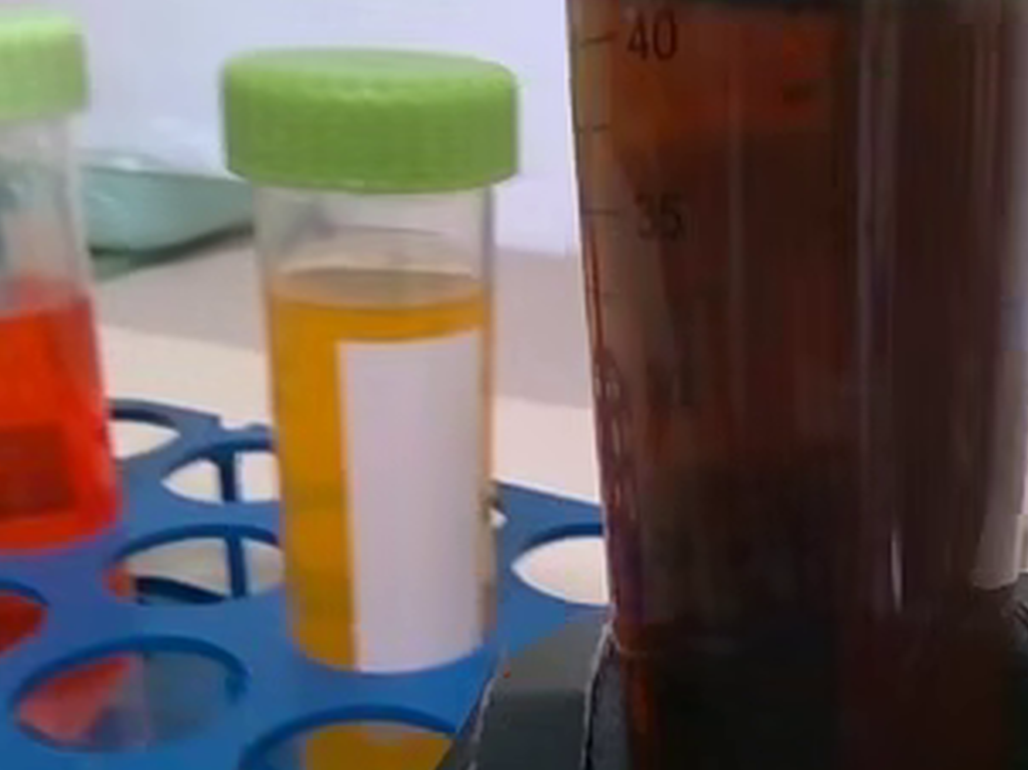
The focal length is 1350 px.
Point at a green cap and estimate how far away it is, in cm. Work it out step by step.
Location: (359, 124)
Edge pixels: (226, 122), (515, 122)
Apparent size = 515 - 226 = 289 px
Real size ≈ 3.4 cm
Depth = focal length * real size / apparent size = 1350 * 3.4 / 289 = 15.9 cm
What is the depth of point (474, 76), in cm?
16.0
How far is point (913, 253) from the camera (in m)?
0.071
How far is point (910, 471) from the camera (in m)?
0.074
